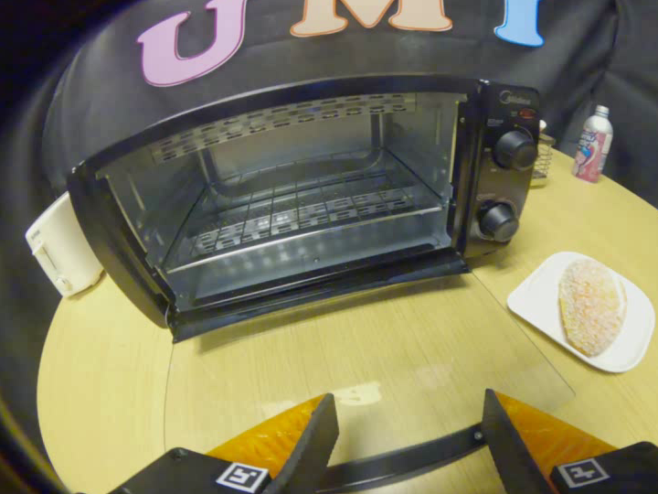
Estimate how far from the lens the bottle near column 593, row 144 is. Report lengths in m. 0.360 meters
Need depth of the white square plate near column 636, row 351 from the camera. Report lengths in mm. 131 millimeters
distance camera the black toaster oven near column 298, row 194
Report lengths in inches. 14.1 inches
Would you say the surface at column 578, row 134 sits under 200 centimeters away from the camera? yes
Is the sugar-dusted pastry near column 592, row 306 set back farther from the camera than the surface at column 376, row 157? no
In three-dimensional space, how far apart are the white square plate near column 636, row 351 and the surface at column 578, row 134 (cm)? 93.2 centimeters
